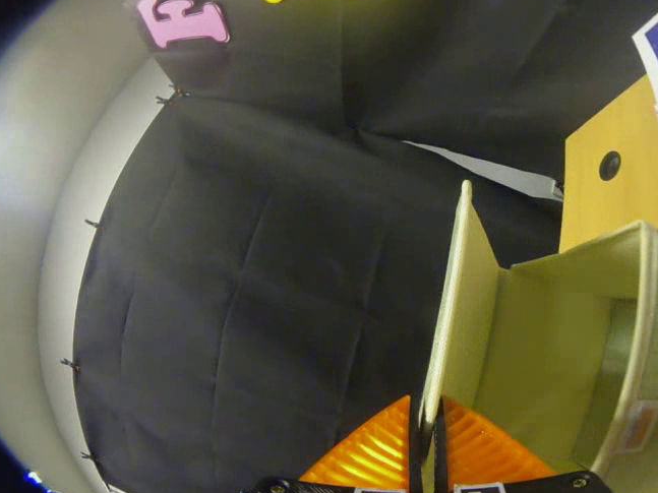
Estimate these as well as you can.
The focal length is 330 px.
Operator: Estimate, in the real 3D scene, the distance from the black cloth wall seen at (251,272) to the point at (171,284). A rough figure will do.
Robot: approx. 27 centimetres
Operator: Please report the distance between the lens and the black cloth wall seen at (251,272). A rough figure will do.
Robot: approx. 86 centimetres
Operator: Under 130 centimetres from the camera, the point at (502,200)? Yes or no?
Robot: yes
